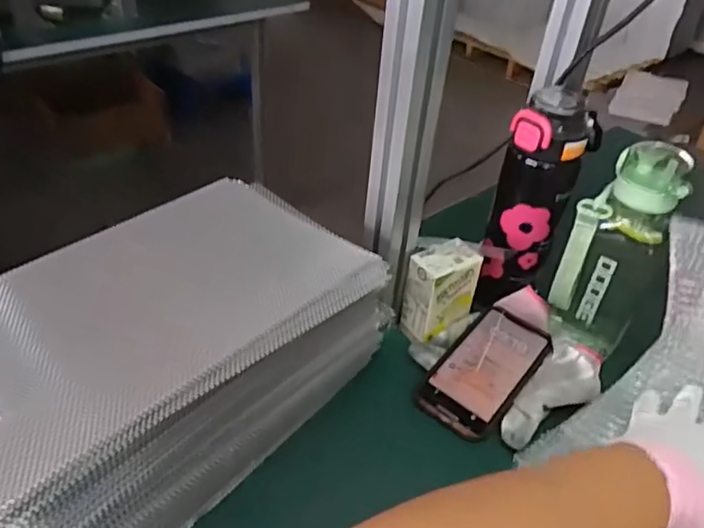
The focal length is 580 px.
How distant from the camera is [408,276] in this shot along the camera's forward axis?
60.4 centimetres

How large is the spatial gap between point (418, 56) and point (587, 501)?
338mm

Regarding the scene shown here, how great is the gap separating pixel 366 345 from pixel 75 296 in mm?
278

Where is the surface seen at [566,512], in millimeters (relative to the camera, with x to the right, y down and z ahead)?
(118, 137, 321)

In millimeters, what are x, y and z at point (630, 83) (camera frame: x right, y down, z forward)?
(1246, -808, 2605)

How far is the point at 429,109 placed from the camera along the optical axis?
506mm

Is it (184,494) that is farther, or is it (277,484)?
(277,484)

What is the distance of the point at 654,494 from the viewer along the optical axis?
362mm

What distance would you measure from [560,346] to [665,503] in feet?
0.81

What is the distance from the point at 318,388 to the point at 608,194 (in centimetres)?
33.8

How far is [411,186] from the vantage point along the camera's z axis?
54.1 centimetres

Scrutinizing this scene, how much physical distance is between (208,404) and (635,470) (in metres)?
0.29

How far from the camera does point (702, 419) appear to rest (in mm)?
473

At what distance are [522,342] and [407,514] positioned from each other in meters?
0.37

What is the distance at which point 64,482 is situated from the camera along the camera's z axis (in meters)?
0.35

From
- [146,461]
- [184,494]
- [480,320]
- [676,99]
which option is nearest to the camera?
[146,461]

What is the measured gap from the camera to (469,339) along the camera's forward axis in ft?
2.05

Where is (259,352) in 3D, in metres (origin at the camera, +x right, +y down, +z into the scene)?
(-0.069, 0.067, 0.436)

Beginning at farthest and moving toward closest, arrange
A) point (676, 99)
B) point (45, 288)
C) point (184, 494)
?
1. point (676, 99)
2. point (45, 288)
3. point (184, 494)

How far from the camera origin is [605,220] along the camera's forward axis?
0.56m

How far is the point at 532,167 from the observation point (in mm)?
587

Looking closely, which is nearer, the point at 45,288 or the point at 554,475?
the point at 554,475

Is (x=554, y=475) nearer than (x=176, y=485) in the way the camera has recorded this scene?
Yes
